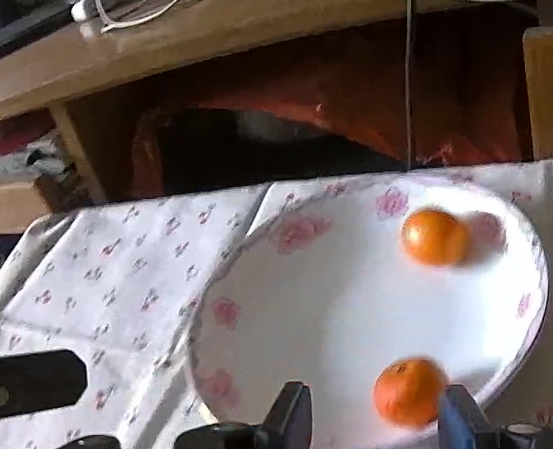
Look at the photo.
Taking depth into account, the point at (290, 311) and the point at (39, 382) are 175 millimetres apart.
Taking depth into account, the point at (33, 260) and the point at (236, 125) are 226 millimetres apart.
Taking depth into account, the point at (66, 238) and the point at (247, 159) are 181 millimetres apart.
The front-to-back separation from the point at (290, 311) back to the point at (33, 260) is 167 millimetres.
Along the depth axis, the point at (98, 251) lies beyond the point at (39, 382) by 295 millimetres.
